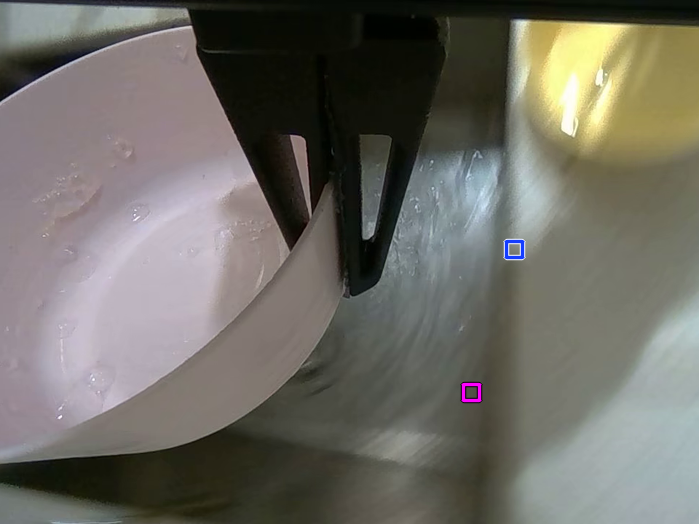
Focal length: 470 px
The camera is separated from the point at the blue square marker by 49.9 centimetres.
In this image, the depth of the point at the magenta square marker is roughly 51.2 centimetres.
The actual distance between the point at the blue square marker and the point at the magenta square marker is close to 16.4 centimetres.
